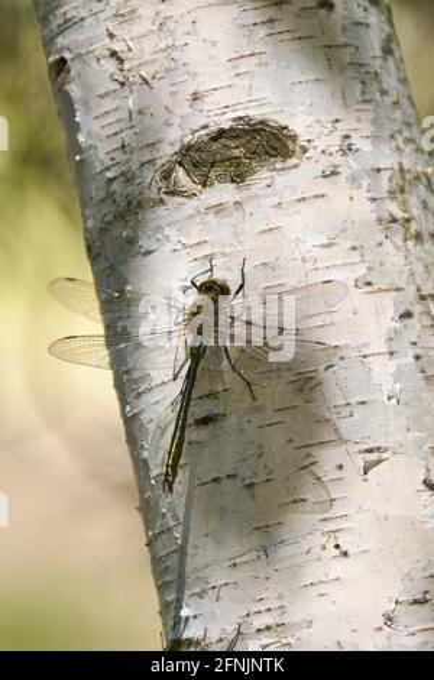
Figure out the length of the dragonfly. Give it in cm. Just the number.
7.0
